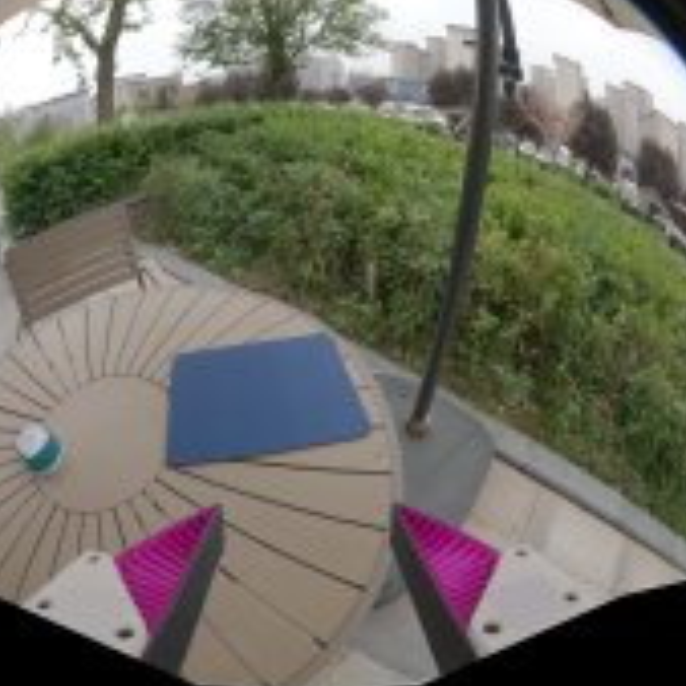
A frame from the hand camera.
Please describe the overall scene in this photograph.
The photograph shows an outdoor seating area with a slatted table, on which lie a flat blue rectangular item and a small white and teal object. A chair and a dark pole stand nearby, with dense green shrubs behind them. Trees and tall buildings are visible in the background beneath a pale sky, and two gripper fingers with magenta inner surfaces appear in the foreground.
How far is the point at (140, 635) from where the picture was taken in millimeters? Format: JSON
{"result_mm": 51}
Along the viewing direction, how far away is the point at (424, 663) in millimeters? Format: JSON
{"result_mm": 671}
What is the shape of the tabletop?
Round, with radiating slats.
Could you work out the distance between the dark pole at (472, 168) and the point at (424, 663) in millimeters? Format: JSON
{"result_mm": 1258}
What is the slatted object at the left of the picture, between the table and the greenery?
It is a brown slatted chair.
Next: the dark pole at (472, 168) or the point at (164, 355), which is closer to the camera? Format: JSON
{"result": "point at (164, 355)"}
